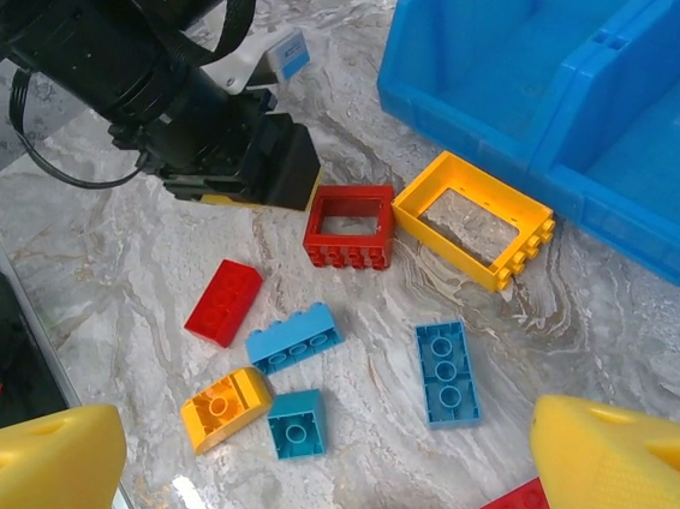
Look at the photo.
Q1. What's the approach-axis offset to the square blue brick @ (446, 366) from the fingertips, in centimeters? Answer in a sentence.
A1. Moving straight along its axis, the tool tip reaches the level of the square blue brick @ (446, 366) after 16.9 cm.

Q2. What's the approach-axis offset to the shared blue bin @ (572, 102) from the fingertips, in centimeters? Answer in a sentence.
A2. Moving straight along its axis, the tool tip reaches the level of the shared blue bin after 22.6 cm.

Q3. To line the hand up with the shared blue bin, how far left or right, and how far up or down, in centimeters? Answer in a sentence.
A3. To aim the arm at the shared blue bin, jog it 15.4 cm right and 2.9 cm up.

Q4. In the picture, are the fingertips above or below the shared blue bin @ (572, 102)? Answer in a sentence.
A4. The fingertips appear below the shared blue bin @ (572, 102) in the picture.

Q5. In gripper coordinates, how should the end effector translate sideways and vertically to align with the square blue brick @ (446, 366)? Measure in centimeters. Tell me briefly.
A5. The gripper should go 8.0 cm right and 12.8 cm down.

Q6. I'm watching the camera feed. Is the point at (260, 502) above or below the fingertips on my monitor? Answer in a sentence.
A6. The point at (260, 502) appears below the fingertips in the image.

